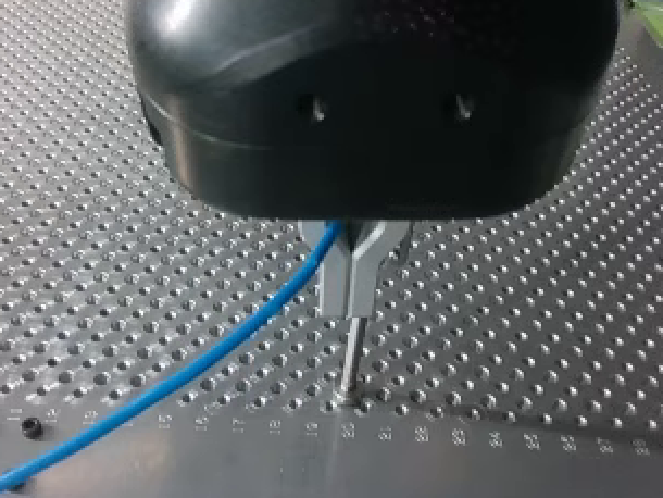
So how far is the surface at (174, 427) from the post located at (351, 366) (inches)? Roughly is fine.
4 inches
Tell me how far into the scene the surface at (24, 357) sits, measured from the camera. In inches, please. Roughly is fine.
The camera is 15 inches from the surface at (24, 357).
Estimate how far from the lens the surface at (174, 427) is. In inches, please. Roughly is fine.
It's roughly 14 inches from the lens.
Of the post located at (351, 366) and the surface at (609, 175), which lies nearer to the camera?
It looks like the post located at (351, 366) is nearer.
Estimate the camera's range to the surface at (216, 238). In inches, please. Roughly is fine.
I'd say 18 inches.
Let me know the depth of the surface at (596, 155). In inches, please. Roughly is fine.
Depth: 23 inches.
